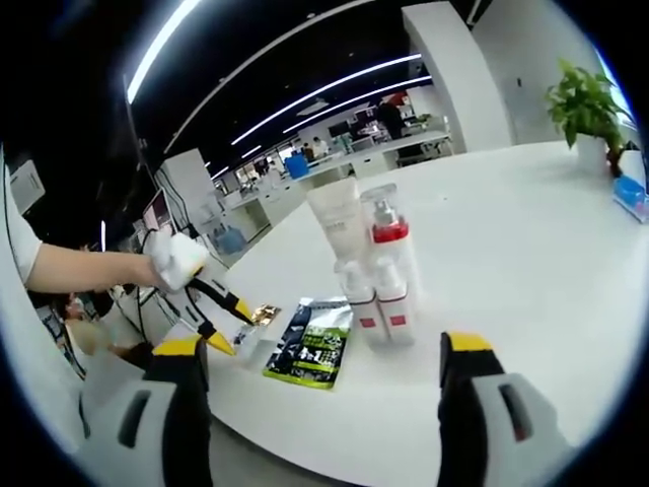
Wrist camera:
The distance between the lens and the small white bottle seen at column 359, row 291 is 194 millimeters.
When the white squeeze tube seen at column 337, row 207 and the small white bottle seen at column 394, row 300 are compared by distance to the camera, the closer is the small white bottle.
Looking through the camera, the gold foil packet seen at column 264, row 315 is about 384 millimeters away.
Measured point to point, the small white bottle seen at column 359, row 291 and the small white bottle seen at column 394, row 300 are 35 millimeters apart.
